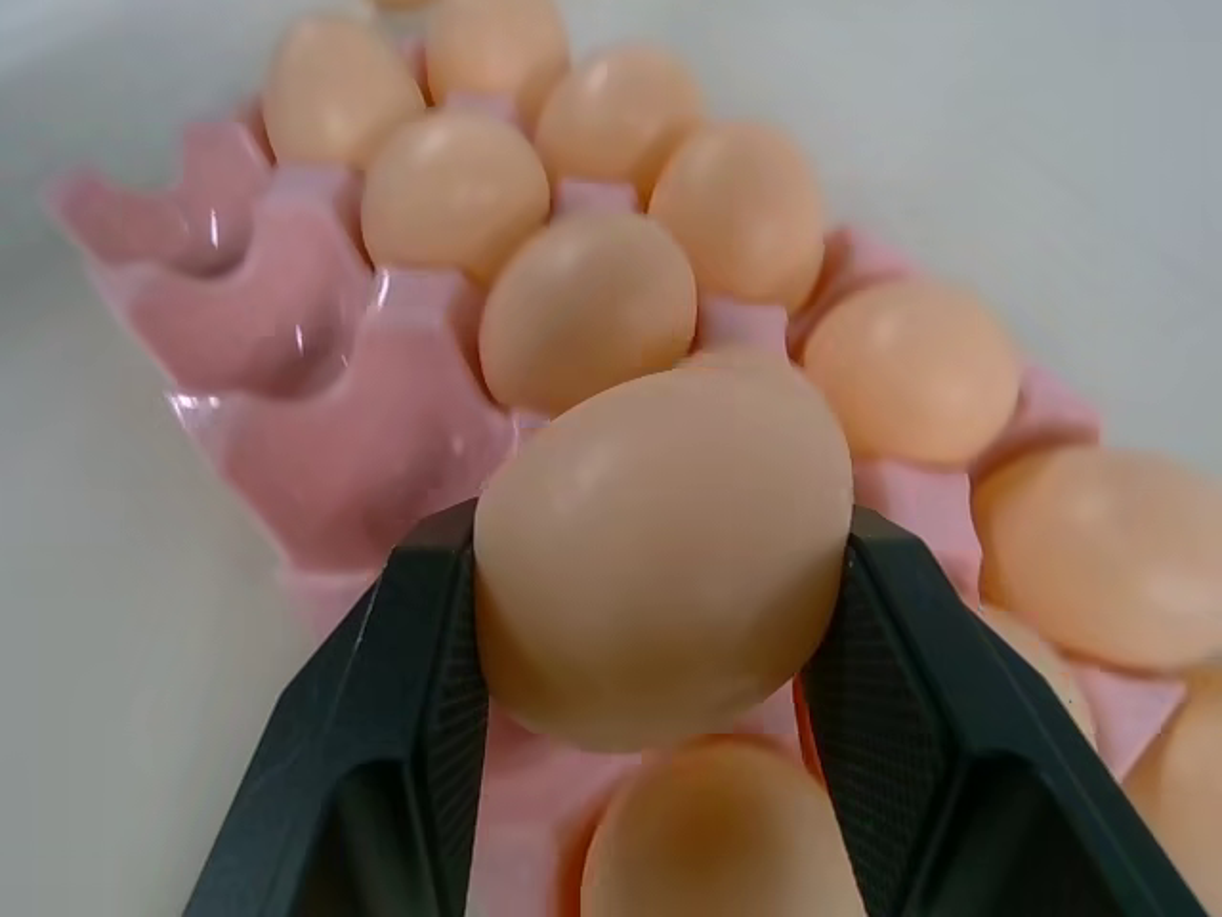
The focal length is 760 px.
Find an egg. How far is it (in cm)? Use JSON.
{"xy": [667, 554], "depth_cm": 7.2}
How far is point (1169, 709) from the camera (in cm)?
11.8
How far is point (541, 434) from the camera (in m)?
0.083
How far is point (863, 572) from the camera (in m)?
0.072
